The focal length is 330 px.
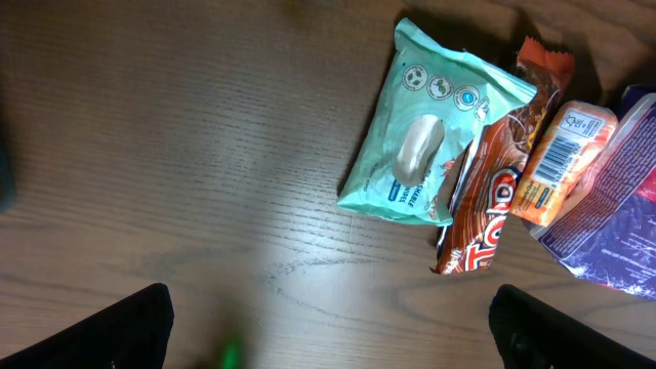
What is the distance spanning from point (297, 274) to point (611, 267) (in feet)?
0.738

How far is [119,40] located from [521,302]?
23.5 centimetres

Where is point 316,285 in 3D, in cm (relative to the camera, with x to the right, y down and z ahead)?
(-1.2, 8.8, 29.3)

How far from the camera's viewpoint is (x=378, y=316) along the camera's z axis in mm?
314

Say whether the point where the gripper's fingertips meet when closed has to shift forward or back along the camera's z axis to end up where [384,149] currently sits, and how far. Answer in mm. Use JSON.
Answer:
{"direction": "forward", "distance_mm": 105}

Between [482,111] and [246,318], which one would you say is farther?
[246,318]

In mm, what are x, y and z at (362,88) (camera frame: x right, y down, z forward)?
(21, -62, 213)

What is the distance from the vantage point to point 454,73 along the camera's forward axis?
17.9 centimetres

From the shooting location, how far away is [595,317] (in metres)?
0.324

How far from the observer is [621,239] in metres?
0.206

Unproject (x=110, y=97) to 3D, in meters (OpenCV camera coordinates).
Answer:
(-0.140, -0.056, 0.210)

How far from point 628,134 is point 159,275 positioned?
0.352 m

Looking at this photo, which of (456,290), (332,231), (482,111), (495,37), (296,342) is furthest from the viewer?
(296,342)

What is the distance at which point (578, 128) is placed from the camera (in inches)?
7.15

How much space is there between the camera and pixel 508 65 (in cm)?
20.0

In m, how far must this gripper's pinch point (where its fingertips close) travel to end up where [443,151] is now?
0.124

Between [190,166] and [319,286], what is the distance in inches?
5.83

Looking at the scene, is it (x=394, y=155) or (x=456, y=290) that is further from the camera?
(x=456, y=290)

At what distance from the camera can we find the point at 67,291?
287 mm

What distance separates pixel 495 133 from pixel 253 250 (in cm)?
19.8

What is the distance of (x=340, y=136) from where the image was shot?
0.228 meters

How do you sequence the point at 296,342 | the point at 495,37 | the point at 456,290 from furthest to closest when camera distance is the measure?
the point at 296,342 → the point at 456,290 → the point at 495,37

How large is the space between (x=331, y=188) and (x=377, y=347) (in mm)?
192

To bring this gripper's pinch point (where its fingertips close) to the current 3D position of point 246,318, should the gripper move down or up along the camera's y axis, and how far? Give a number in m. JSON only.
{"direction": "down", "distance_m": 0.090}

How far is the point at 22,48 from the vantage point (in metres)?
0.196

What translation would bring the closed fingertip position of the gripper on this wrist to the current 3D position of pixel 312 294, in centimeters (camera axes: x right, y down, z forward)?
(-1.5, 6.4, 20.3)

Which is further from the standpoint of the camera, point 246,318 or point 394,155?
point 246,318
